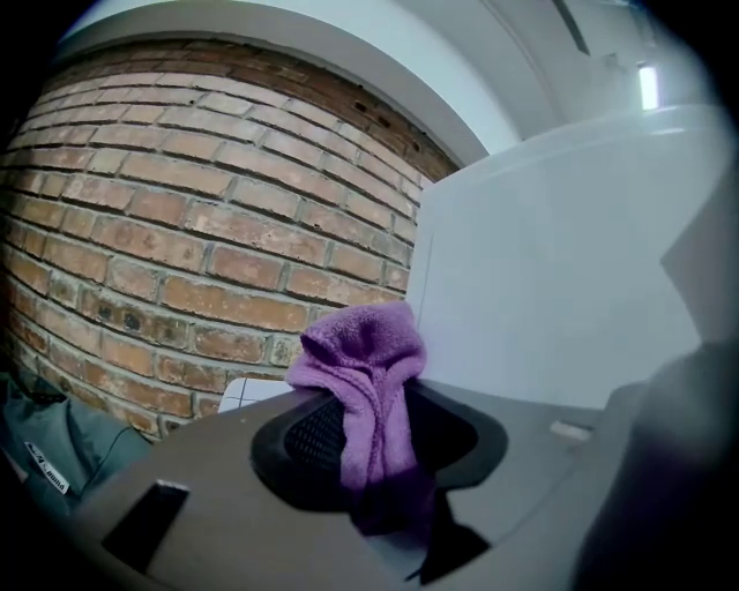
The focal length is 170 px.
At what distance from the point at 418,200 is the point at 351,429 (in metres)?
0.48

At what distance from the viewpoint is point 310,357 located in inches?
3.27

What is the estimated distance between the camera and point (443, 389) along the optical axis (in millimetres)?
79

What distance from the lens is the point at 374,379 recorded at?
3.32 inches

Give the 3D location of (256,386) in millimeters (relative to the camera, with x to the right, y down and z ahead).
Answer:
(-158, 126, 198)

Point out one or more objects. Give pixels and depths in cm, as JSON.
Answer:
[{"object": "purple cloth", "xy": [367, 369], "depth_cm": 8.5}]

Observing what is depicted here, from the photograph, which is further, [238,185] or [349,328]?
[238,185]

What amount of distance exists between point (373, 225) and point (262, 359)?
319 millimetres

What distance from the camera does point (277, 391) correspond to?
203 millimetres

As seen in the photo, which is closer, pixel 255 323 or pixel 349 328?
pixel 349 328

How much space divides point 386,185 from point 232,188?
30.7 cm

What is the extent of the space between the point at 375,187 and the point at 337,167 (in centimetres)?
9.2

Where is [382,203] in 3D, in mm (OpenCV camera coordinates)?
(23, -200, 358)

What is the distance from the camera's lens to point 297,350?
0.880 feet

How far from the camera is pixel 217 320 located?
0.20 metres

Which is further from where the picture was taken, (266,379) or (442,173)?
(442,173)

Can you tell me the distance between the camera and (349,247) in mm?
318

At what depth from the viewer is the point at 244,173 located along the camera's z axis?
213mm
